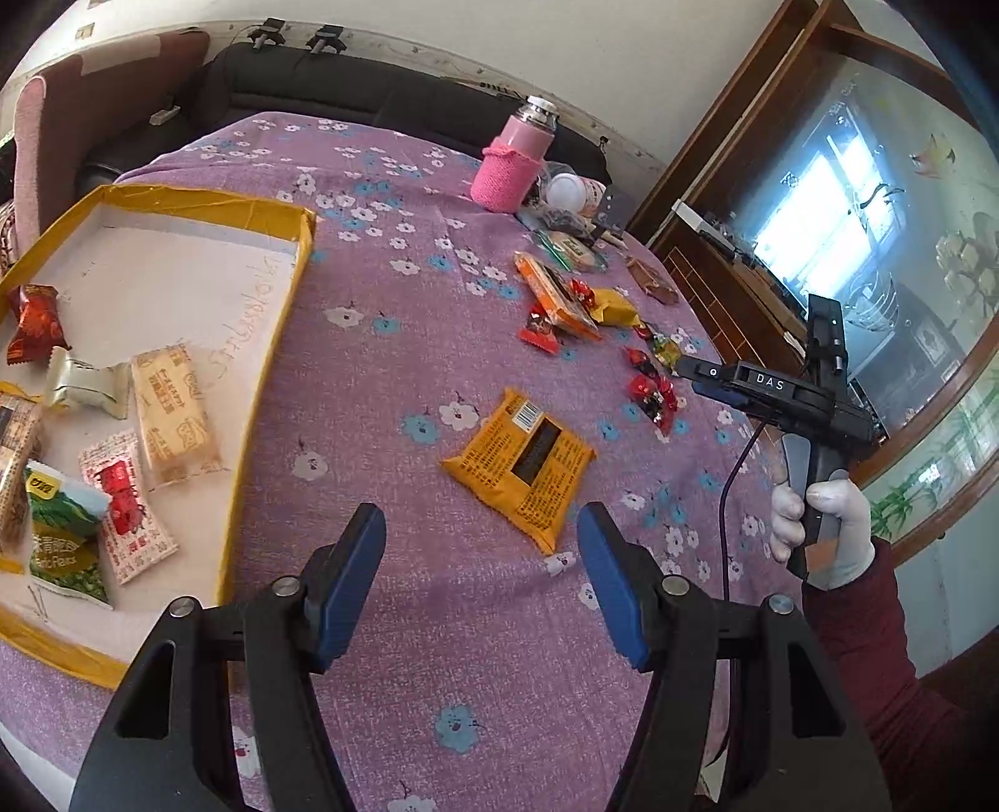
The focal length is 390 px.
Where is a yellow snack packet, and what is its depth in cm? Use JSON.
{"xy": [525, 463], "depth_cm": 22.4}
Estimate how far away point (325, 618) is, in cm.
6.8
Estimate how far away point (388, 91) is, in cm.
105.4
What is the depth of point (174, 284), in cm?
19.8
